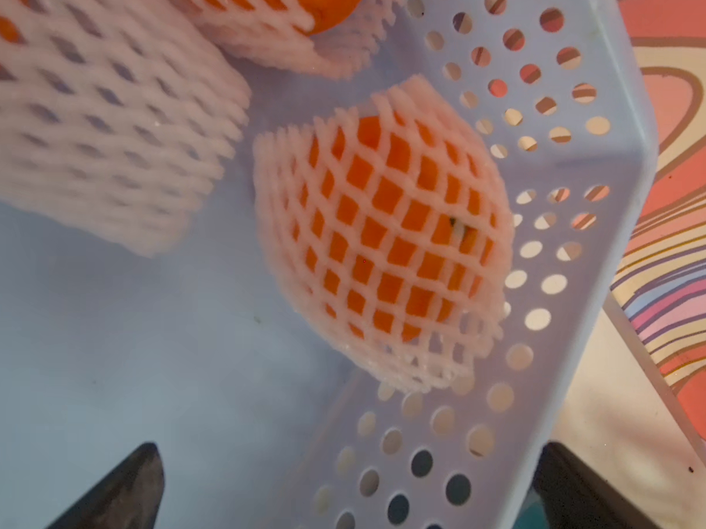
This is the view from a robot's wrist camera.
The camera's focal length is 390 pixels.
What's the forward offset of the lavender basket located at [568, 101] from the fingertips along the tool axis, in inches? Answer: 4.0
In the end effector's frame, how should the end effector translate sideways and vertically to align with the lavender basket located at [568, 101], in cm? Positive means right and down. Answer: (+8.8, -6.6)
